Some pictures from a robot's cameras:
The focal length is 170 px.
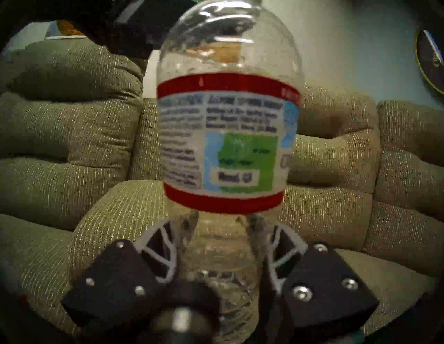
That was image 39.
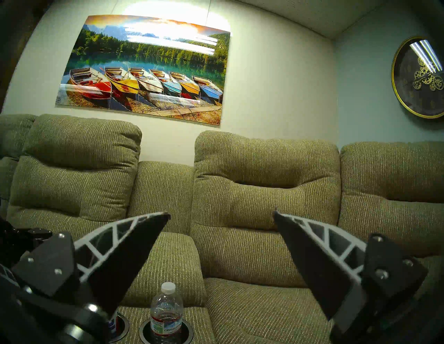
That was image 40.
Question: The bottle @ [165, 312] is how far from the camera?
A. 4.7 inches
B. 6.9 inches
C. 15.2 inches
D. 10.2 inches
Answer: D

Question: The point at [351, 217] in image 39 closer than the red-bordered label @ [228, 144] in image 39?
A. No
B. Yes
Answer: A

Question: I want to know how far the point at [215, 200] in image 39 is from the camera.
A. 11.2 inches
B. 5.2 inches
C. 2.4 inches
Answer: C

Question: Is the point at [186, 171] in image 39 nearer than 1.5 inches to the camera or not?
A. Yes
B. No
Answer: B

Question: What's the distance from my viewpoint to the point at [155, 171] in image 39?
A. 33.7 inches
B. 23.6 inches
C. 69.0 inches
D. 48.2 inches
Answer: B

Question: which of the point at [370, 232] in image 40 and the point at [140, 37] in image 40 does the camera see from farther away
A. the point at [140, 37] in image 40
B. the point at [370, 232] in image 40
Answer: A

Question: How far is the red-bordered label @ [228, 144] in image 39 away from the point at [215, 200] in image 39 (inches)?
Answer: 0.8 inches

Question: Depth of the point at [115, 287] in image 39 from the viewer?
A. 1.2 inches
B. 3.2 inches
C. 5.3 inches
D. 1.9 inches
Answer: D

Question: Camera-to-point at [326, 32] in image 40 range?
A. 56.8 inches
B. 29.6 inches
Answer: A

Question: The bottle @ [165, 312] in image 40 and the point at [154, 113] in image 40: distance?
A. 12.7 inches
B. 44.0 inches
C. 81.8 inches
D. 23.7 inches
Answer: B

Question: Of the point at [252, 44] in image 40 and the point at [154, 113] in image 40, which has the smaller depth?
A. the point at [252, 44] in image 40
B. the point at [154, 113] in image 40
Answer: B

